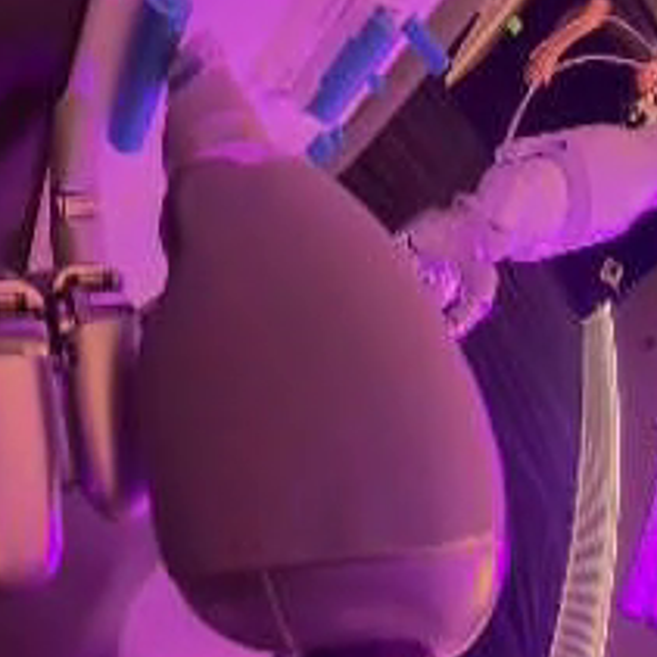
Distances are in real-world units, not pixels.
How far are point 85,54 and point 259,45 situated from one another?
0.308 ft

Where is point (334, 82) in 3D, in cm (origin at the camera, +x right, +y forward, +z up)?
(0.9, 21.6, 10.5)

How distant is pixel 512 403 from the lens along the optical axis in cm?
211.2

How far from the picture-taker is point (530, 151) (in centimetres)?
47.9

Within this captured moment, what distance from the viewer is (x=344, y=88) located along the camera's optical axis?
0.22 m

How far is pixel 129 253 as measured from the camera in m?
0.23

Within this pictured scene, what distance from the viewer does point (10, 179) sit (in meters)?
0.11

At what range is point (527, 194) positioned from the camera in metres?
0.47

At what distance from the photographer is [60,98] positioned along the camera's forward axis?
0.10 metres

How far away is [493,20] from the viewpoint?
5.079 feet

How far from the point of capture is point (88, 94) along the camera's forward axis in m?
0.10

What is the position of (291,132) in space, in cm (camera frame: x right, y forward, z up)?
(-2.4, 30.1, 11.6)

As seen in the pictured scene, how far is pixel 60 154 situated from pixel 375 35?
0.16 meters

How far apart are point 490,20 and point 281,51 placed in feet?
5.82

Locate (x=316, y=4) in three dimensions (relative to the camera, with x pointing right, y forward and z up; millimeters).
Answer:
(2, 165, 112)
